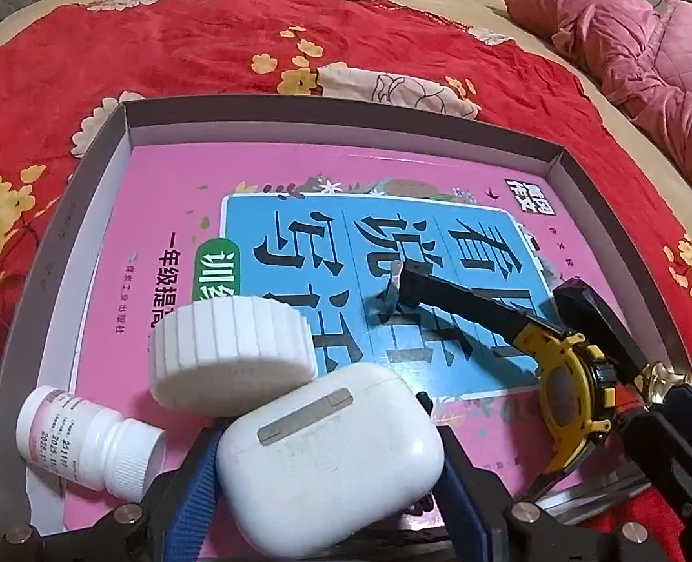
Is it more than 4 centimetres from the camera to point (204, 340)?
Yes
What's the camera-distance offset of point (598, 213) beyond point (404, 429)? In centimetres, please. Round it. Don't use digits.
Thirteen centimetres
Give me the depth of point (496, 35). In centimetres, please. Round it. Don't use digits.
Fifty-two centimetres
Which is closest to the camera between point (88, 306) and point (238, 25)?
Point (88, 306)
